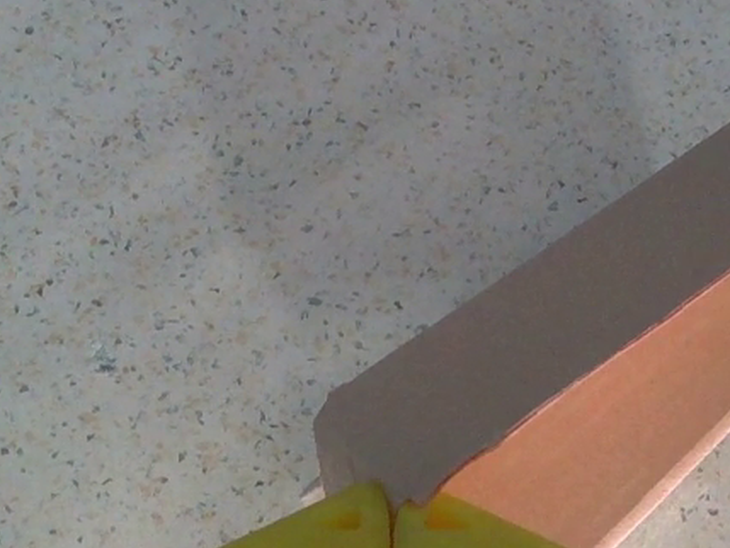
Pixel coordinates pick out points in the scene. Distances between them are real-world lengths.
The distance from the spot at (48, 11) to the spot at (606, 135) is 21.7 cm.
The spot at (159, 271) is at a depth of 23.0 cm.
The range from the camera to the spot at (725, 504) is 23.4 cm.
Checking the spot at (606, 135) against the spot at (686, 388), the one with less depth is the spot at (686, 388).
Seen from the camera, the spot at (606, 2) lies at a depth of 27.4 cm.
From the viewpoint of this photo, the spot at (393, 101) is 25.3 cm away.
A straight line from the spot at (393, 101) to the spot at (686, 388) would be 16.0 cm long.
